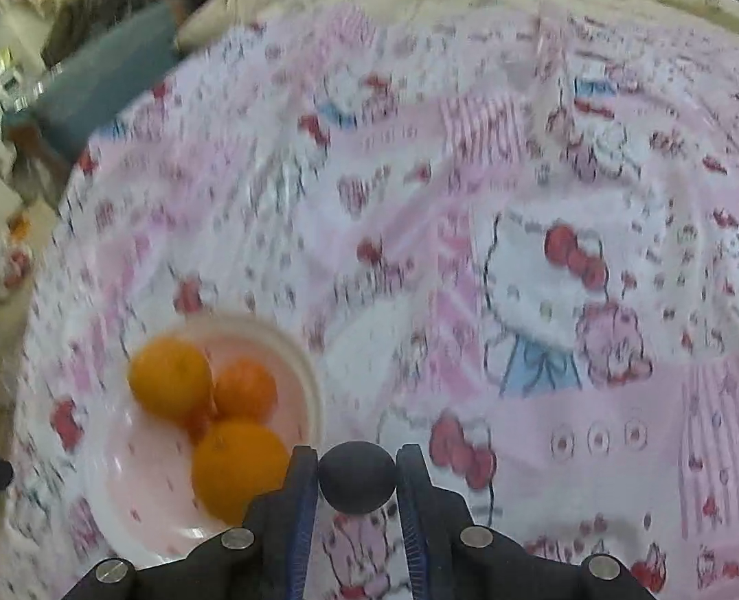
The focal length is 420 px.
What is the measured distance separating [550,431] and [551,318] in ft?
0.247

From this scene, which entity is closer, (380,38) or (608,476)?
(608,476)

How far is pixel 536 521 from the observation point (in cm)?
19.6

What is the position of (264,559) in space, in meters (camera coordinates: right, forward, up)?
(-0.021, 0.070, -0.051)

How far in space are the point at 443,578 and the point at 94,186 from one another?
0.545 meters

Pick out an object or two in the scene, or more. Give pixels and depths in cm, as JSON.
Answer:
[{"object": "plate", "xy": [133, 500], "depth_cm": 24.9}]

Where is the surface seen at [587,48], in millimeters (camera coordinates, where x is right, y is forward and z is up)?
(284, 431, 340)

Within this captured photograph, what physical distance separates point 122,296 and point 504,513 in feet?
1.192

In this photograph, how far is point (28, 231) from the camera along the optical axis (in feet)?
5.675

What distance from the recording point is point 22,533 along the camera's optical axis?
9.07 inches

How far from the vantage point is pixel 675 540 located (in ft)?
0.528

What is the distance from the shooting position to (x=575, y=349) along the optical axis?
0.788 feet

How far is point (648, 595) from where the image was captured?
50 mm

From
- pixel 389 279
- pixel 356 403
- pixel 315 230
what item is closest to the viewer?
pixel 356 403

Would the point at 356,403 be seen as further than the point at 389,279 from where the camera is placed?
No

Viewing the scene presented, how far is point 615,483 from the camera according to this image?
188 millimetres

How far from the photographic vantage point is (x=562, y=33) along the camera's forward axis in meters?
0.419

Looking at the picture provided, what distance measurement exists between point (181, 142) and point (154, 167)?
46 millimetres
